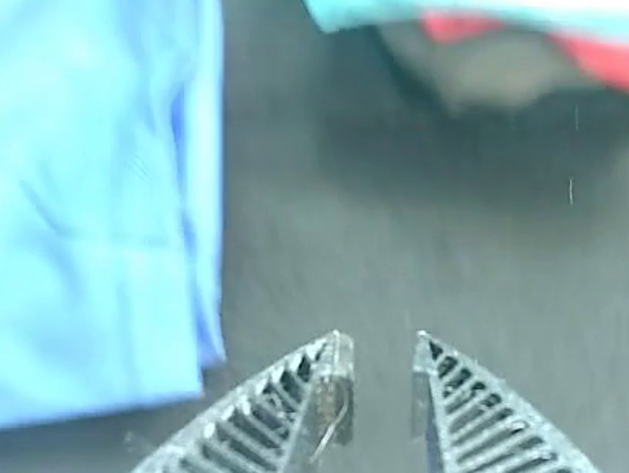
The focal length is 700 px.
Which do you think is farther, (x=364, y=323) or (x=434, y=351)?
(x=364, y=323)

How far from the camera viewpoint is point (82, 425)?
21.5 centimetres

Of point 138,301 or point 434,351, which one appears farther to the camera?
point 138,301

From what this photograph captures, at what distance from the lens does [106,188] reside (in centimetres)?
23.1

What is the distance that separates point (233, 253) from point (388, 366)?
0.062 m

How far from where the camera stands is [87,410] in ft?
0.702

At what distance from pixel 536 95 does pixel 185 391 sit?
0.148 metres

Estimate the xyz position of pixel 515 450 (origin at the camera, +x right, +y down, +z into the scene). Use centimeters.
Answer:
(2.8, 3.0, 9.6)

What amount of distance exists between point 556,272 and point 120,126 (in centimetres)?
15.6

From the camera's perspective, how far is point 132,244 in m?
0.226

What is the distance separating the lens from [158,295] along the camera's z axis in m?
0.222

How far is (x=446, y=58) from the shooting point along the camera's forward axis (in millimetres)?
233

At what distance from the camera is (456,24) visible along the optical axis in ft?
0.734

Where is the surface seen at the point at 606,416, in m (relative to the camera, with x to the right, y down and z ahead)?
(0.097, 0.060, 0.227)

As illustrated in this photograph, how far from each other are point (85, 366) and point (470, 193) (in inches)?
5.40

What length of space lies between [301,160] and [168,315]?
2.69 inches

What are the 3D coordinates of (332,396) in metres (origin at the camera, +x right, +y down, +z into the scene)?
(0.003, 0.028, 0.123)

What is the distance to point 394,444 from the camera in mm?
221

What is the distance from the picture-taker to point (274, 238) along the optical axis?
0.235m

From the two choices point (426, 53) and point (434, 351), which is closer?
point (434, 351)

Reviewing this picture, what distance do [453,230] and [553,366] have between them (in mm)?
57
